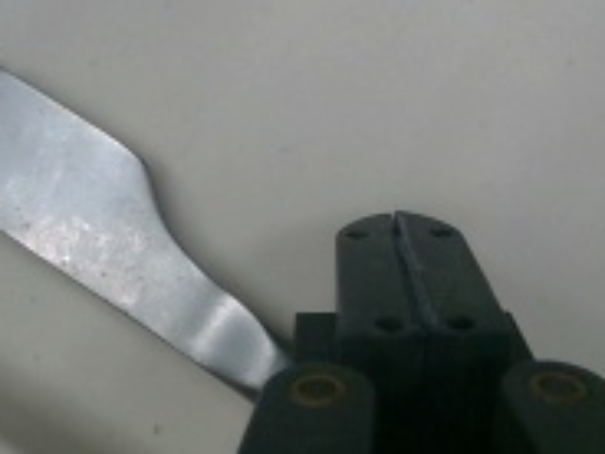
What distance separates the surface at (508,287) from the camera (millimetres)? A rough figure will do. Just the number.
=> 112
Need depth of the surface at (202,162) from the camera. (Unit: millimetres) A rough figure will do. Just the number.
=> 114
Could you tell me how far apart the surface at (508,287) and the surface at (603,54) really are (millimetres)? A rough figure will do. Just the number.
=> 41
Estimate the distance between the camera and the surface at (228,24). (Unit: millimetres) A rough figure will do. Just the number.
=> 115
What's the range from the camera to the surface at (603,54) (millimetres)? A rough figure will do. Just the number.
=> 114
